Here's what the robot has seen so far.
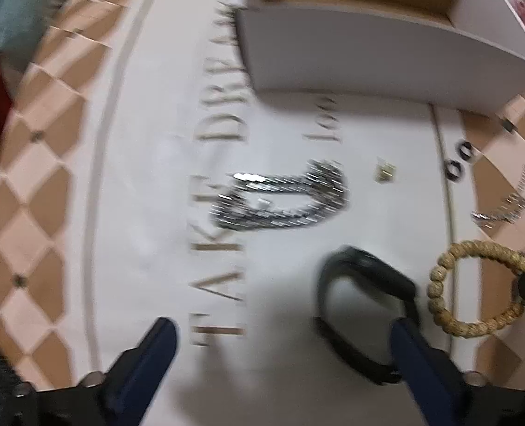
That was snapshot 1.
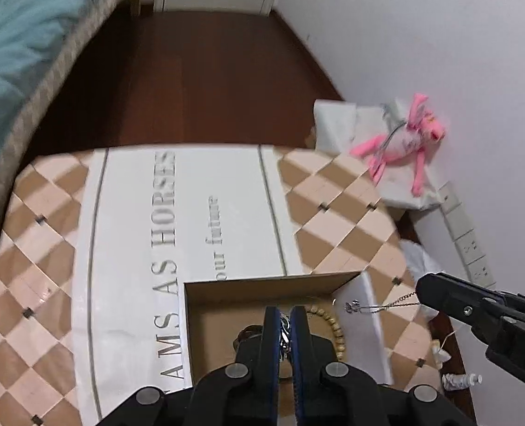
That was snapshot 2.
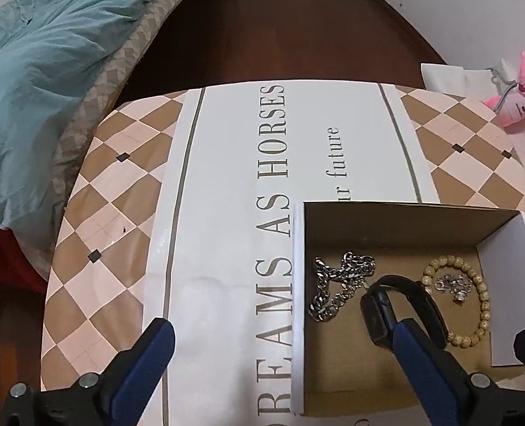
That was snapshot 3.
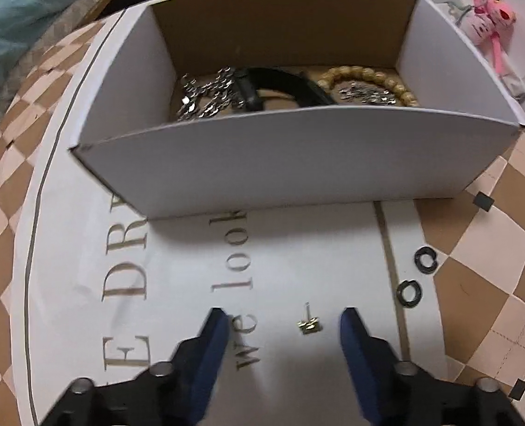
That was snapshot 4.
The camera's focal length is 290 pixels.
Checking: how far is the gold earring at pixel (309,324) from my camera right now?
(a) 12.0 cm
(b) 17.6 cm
a
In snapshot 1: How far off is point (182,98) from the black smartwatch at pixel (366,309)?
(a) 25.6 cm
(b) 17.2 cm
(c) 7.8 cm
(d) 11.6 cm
b
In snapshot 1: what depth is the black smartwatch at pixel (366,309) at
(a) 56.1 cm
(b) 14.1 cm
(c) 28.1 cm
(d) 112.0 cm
b
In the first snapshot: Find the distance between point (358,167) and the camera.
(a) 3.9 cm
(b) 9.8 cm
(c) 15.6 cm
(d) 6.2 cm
c
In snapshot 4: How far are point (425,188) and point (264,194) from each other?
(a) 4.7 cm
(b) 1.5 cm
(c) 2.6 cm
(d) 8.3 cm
d
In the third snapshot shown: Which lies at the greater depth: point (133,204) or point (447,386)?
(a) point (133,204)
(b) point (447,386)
a
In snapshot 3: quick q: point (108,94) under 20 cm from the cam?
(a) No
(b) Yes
a
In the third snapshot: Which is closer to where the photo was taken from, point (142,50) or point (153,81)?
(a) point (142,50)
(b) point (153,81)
a
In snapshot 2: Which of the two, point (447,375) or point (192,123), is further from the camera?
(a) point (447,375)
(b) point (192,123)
b
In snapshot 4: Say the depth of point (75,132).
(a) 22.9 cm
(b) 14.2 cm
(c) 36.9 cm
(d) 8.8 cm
d
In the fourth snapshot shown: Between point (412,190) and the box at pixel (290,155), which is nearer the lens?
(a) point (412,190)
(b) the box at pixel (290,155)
b
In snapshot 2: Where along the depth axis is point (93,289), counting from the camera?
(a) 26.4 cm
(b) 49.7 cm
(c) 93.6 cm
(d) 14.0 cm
a
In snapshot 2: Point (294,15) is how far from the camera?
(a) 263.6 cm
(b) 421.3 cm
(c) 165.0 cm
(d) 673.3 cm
c
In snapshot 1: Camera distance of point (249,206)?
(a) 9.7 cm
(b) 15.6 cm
b
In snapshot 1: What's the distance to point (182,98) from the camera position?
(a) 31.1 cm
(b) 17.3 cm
b
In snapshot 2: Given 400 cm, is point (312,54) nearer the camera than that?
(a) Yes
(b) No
a
